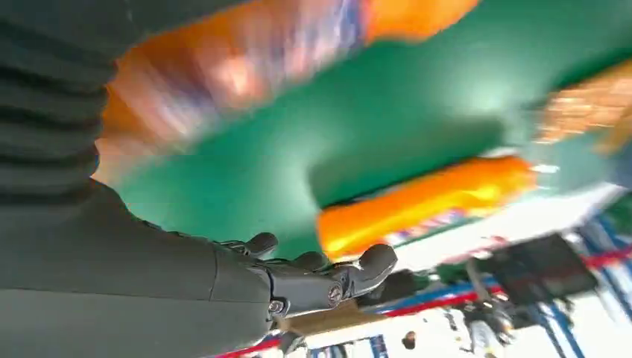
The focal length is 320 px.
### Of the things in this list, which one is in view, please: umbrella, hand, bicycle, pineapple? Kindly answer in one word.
Hand

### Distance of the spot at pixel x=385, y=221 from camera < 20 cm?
no

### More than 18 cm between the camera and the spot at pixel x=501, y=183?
yes

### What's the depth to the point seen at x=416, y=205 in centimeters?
40.9

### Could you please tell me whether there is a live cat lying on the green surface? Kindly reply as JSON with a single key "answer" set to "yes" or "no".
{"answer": "no"}

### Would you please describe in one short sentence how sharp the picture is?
Much of the picture is blurred, while the dark robotic hand is fairly sharp.

